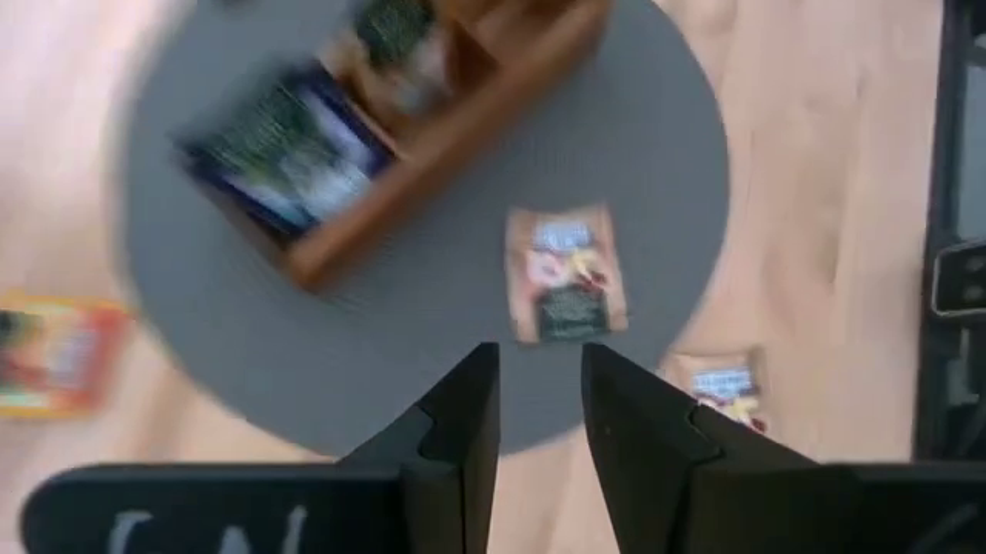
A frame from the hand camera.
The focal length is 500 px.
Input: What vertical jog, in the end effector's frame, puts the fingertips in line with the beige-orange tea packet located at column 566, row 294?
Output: Down 0.051 m
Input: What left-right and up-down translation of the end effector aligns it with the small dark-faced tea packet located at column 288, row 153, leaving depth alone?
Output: Left 0.106 m, then up 0.033 m
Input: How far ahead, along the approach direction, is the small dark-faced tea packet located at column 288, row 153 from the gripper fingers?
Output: About 0.137 m
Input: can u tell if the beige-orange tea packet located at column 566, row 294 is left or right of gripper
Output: Right
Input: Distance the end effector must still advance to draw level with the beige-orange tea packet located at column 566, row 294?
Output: About 0.174 m
